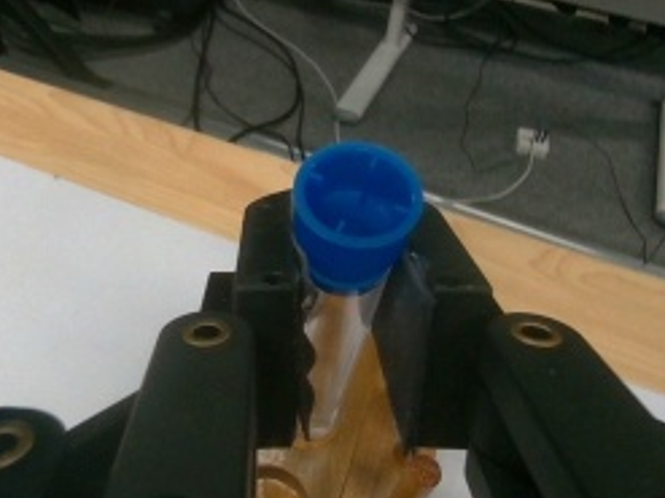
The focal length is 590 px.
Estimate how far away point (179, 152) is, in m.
0.41
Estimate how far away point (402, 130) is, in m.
1.44
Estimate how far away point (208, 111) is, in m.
1.47
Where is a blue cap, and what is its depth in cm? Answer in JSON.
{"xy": [356, 192], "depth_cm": 9.0}
